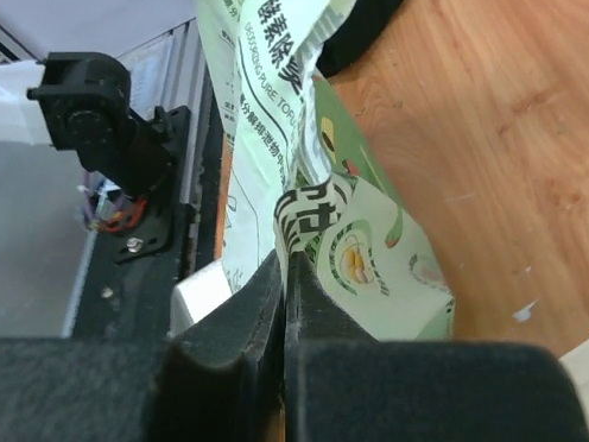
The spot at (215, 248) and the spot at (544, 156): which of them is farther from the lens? The spot at (215, 248)
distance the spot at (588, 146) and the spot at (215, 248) 302 mm
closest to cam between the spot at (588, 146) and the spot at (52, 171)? The spot at (588, 146)
